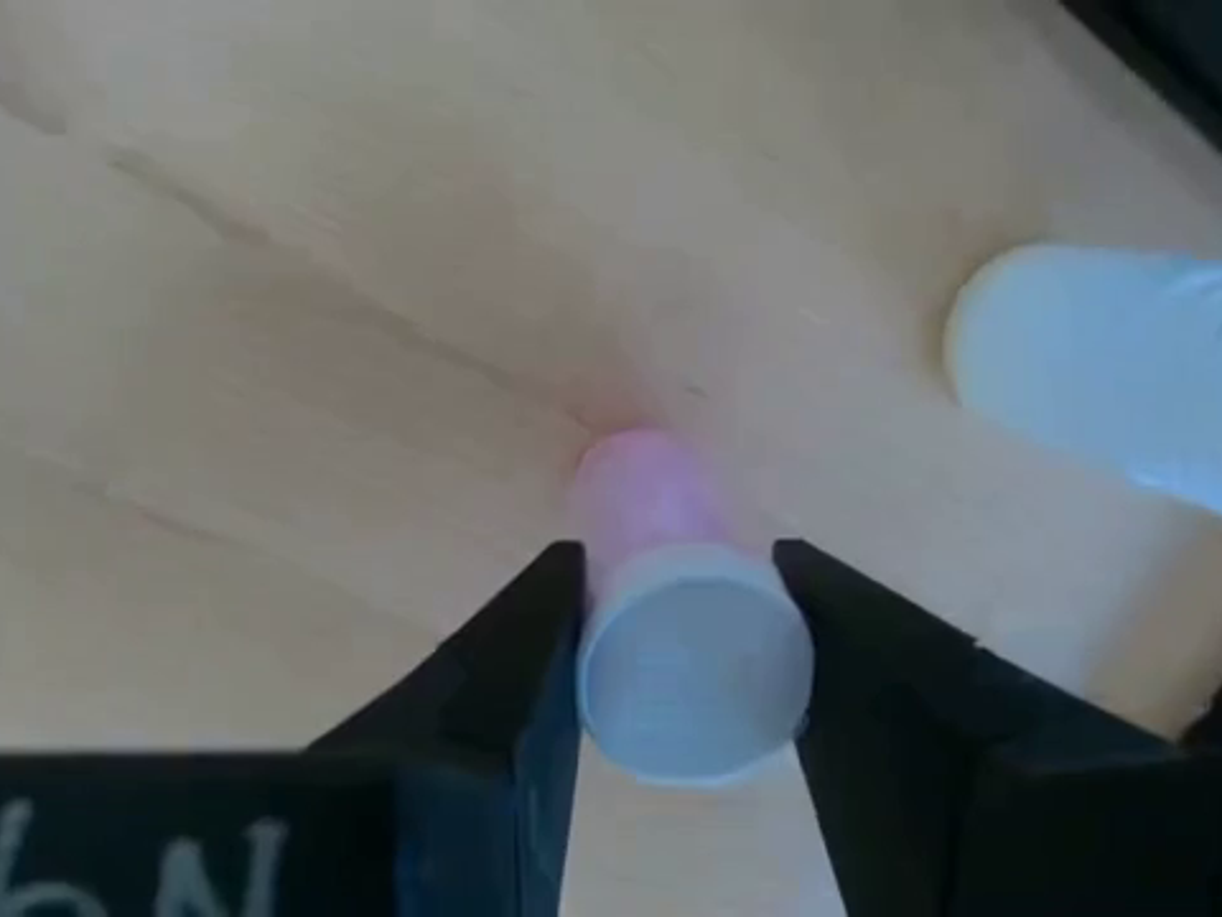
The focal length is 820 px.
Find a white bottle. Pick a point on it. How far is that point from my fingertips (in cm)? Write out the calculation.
Where the fingertips would meet: at (673, 591), depth ≈ 10.9 cm
White bottle: at (1202, 373), depth ≈ 10.7 cm
Forward = object depth − fingertip depth = 10.7 − 10.9 = -0.2 cm
Right of the fingertips ≈ 7.0 cm
Down from the fingertips ≈ -2.9 cm
Straight-line distance = √(forward² + right² + down²) = √((-0.2)² + 7.0² + (-2.9)²) = 7.6 cm
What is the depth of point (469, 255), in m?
0.135
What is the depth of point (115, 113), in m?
0.118
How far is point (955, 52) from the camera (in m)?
0.143
